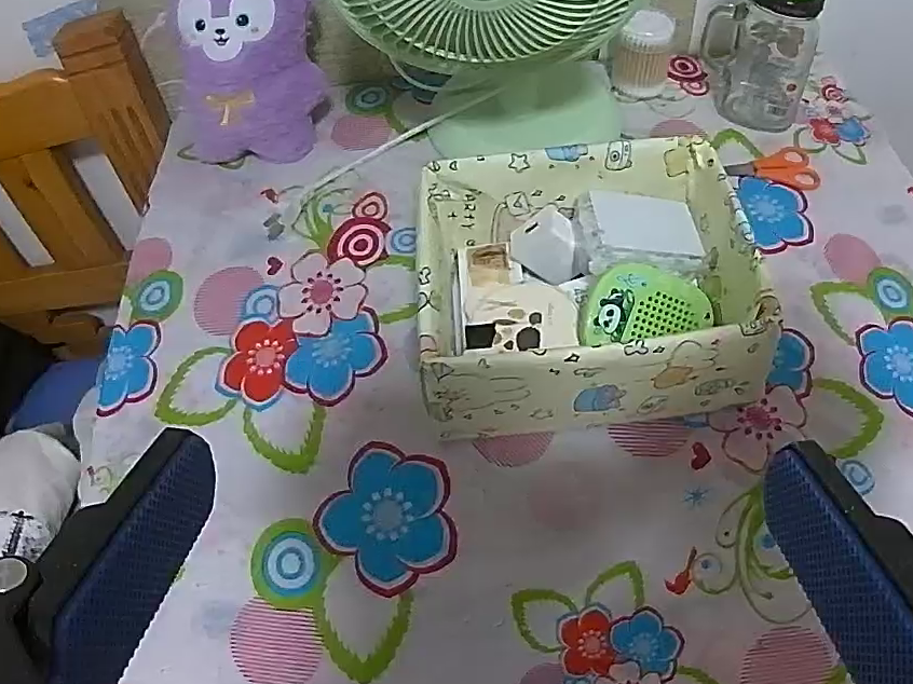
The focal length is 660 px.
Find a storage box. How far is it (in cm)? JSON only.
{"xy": [468, 200], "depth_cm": 44.7}
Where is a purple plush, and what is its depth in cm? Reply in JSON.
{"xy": [241, 0], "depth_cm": 49.7}
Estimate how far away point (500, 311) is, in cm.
42.0
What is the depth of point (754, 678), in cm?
29.0
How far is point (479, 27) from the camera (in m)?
0.397
